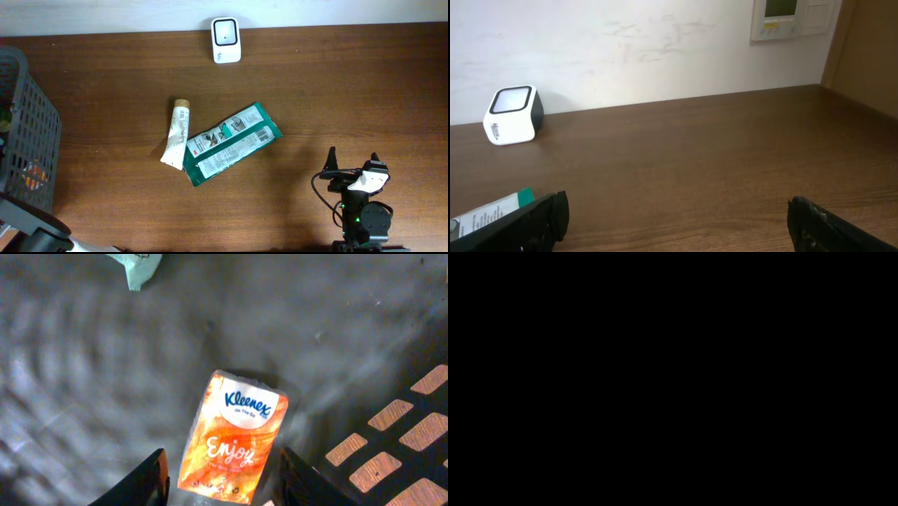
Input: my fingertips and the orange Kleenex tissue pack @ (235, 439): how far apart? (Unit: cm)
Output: 3.8
